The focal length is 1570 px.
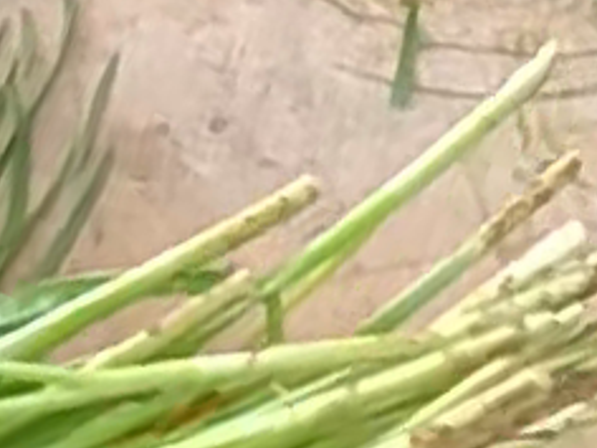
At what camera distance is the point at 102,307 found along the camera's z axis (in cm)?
29.1

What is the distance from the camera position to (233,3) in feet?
2.416

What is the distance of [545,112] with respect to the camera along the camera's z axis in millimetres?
660

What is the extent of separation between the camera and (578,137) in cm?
64.6

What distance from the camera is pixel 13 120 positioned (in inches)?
27.00

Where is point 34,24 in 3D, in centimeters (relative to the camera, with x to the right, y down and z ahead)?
(-12.4, -9.4, 73.6)

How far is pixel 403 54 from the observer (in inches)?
27.54

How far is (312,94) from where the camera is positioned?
689 millimetres

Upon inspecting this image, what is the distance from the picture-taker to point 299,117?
2.231ft

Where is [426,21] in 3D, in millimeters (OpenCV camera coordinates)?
(58, -92, 712)

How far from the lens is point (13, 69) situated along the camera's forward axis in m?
0.711
